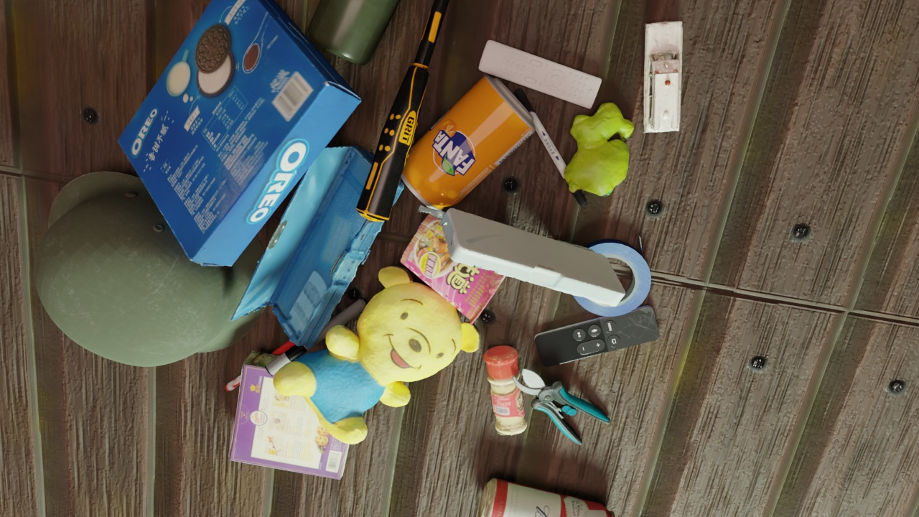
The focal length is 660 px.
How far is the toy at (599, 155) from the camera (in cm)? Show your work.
Edges: (603, 103), (603, 196)
Actual size ≈ 10.2 cm
Size in the image = 196 - 103 = 93 px
Distance from the camera = focal length * actual size / size in the image = 660 * 10.2 / 93 = 72.4 cm
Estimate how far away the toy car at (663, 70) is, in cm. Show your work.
Edges: (663, 22), (661, 132)
Actual size ≈ 11.6 cm
Size in the image = sqrt((663 - 661)^2 + (132 - 22)^2) = 110 px
Distance from the camera = focal length * actual size / size in the image = 660 * 11.6 / 110 = 69.6 cm
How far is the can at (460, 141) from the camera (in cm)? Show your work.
Edges: (515, 96), (415, 197)
Actual size ≈ 15.2 cm
Size in the image = sqrt((515 - 415)^2 + (197 - 96)^2) = 142 px
Distance from the camera = focal length * actual size / size in the image = 660 * 15.2 / 142 = 70.6 cm
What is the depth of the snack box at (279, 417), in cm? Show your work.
Edges: (233, 426), (349, 446)
Actual size ≈ 15.0 cm
Size in the image = sqrt((349 - 233)^2 + (446 - 426)^2) = 118 px
Distance from the camera = focal length * actual size / size in the image = 660 * 15.0 / 118 = 83.9 cm
